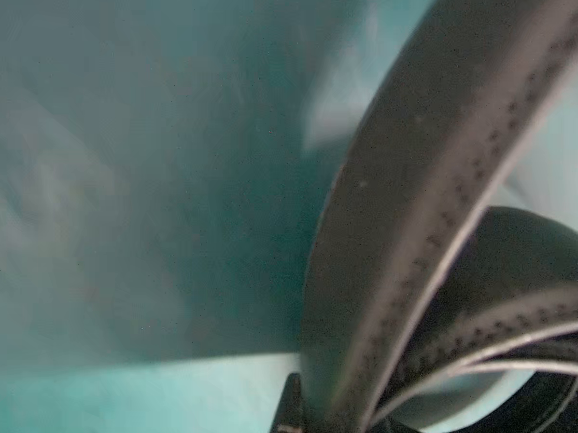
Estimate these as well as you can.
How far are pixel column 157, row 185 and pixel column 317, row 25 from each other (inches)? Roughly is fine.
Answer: around 2 in
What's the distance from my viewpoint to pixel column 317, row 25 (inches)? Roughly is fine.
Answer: around 3 in
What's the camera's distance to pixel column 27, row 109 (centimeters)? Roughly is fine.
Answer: around 7 cm
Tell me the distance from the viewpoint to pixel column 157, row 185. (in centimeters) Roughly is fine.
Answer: around 8 cm
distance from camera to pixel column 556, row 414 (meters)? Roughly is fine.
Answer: around 0.11 m
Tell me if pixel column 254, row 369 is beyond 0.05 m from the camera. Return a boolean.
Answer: true
